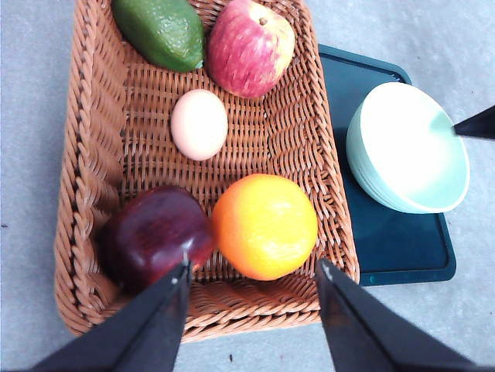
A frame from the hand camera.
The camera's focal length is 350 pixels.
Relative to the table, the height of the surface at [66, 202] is 65mm.
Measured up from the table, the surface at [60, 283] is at 64mm.
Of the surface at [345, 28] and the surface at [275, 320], the surface at [275, 320] is higher.
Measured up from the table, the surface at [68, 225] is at 65mm.
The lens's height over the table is 278mm.
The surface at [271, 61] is 72mm above the table.
